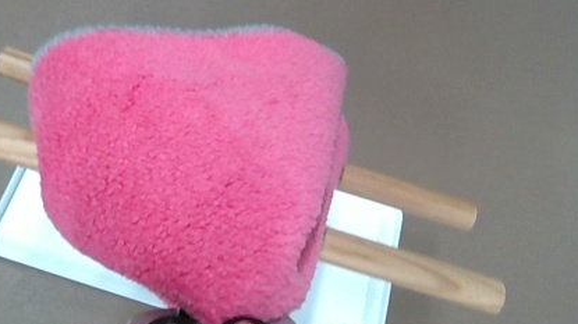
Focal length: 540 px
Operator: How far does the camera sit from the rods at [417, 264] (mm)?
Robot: Around 216mm.
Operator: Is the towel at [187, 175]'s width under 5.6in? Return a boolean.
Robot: True
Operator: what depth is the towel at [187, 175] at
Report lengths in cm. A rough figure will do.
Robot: Around 15cm.
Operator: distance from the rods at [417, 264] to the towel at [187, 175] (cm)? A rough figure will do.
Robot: Around 12cm.
